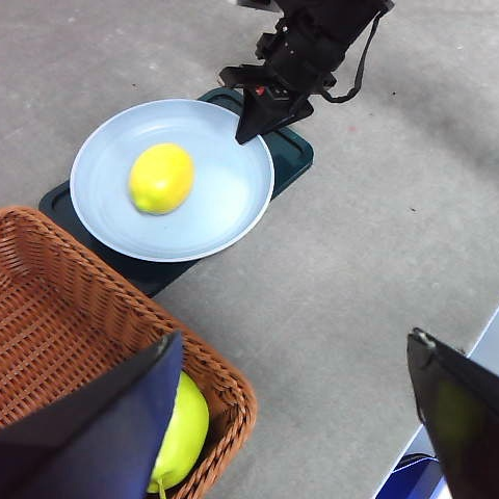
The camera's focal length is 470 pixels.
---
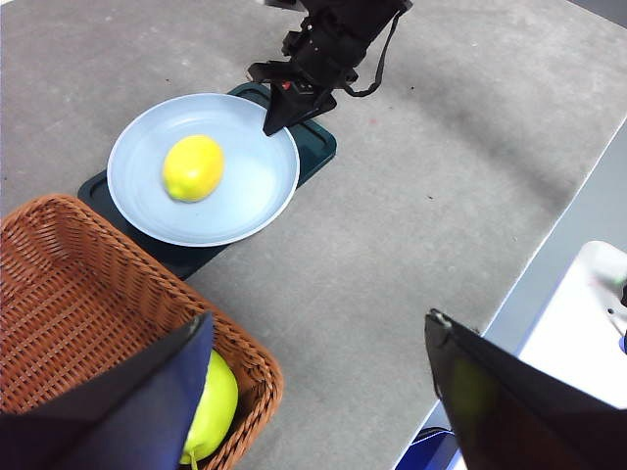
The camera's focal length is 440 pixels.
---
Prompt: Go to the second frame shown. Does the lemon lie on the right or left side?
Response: Left

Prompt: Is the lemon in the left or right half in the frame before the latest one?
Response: Left

